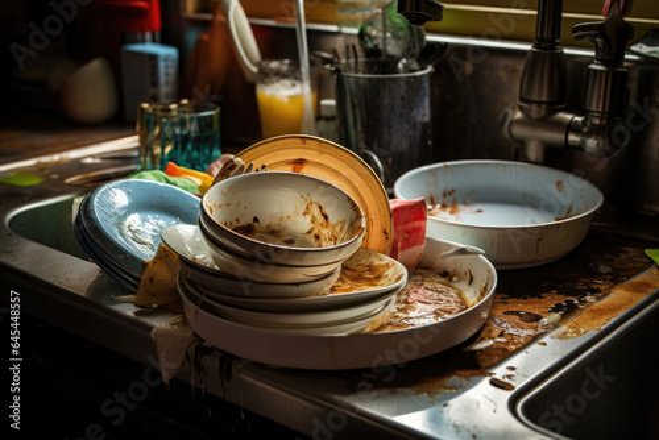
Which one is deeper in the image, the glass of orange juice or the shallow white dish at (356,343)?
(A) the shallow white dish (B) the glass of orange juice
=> B
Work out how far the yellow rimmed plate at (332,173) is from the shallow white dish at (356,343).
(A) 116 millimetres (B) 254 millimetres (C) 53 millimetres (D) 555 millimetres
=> B
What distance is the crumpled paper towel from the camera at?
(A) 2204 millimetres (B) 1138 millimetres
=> B
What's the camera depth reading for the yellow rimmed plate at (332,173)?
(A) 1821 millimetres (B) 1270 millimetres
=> B
